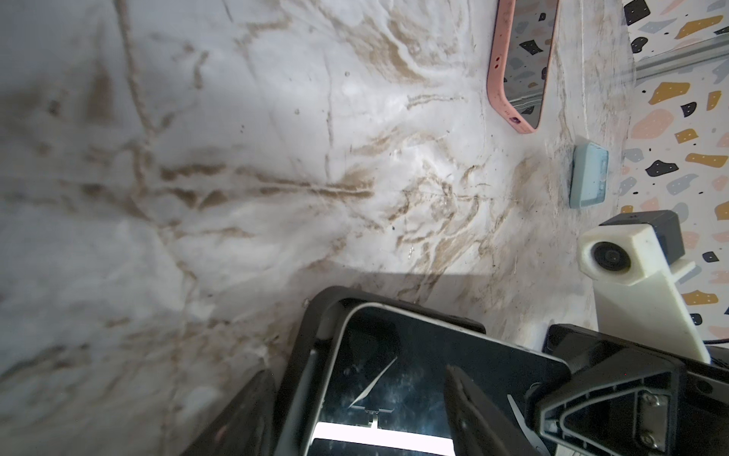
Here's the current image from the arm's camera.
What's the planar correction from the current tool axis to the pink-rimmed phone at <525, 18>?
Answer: right 118 mm, up 136 mm
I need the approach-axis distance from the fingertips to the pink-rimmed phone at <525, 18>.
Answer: approximately 160 mm
